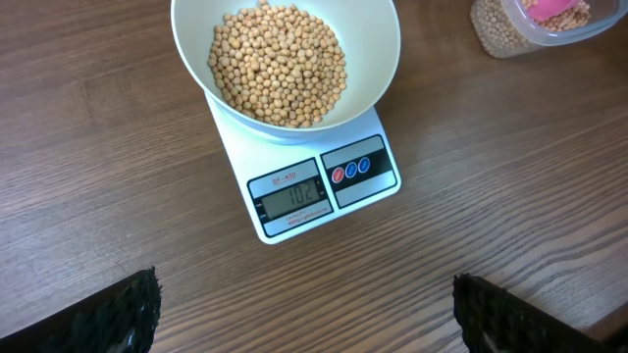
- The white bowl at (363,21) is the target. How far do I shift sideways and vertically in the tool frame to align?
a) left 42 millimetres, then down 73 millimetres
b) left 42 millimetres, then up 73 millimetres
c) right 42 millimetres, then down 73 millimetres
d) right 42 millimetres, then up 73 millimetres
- d) right 42 millimetres, then up 73 millimetres
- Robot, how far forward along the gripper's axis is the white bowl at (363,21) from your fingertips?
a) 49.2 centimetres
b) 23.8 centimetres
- b) 23.8 centimetres
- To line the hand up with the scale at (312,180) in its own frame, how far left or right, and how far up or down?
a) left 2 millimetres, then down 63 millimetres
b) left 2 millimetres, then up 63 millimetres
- a) left 2 millimetres, then down 63 millimetres
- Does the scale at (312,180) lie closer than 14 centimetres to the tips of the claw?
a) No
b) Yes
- a) No
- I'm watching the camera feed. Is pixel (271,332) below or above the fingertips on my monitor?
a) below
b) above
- a) below
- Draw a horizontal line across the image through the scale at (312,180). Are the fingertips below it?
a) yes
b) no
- a) yes
